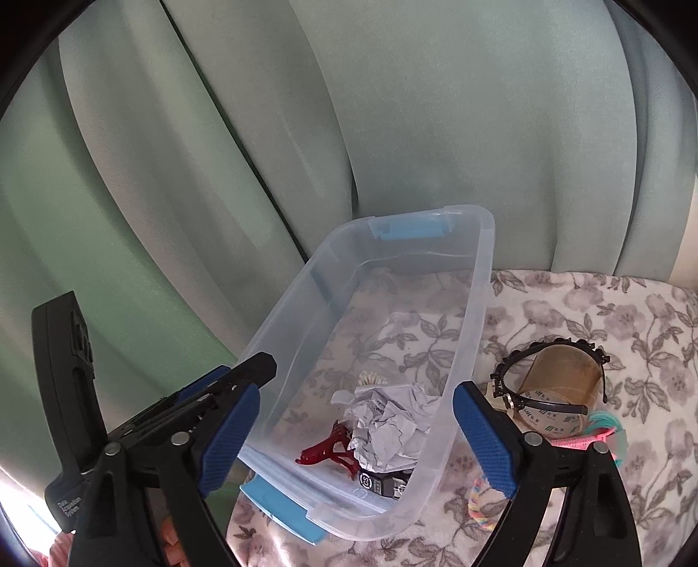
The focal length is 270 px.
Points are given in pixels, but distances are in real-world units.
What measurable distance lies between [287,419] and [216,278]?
221 mm

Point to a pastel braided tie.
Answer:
(478, 502)

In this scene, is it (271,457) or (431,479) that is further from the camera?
(271,457)

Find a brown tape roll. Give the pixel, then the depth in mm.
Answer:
(563, 384), 159 mm

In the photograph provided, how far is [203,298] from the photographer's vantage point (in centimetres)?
27.7

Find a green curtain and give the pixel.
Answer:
(393,109)

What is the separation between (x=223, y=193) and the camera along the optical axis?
0.274m

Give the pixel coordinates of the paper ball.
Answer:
(388, 428)

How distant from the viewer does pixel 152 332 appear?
295mm

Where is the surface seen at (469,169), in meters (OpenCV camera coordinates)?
(0.128, -0.152, 0.248)

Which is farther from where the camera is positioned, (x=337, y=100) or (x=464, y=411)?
(x=337, y=100)

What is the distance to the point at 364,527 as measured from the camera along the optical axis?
0.097 metres

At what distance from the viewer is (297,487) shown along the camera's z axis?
5.15 inches

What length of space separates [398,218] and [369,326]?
18.3 centimetres

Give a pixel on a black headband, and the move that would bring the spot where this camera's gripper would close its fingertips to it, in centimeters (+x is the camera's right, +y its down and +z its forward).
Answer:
(541,404), offset (15.5, 4.4, 4.2)

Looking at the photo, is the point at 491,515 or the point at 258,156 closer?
the point at 491,515

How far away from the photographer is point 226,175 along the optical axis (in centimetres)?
26.9

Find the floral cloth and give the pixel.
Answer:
(611, 314)

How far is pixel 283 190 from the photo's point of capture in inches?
12.86

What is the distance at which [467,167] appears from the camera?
248 millimetres

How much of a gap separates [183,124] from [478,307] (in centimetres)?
34.6

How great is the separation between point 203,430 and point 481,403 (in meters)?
0.098

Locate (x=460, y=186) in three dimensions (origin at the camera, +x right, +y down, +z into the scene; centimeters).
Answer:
(12.5, -14.0, 27.1)
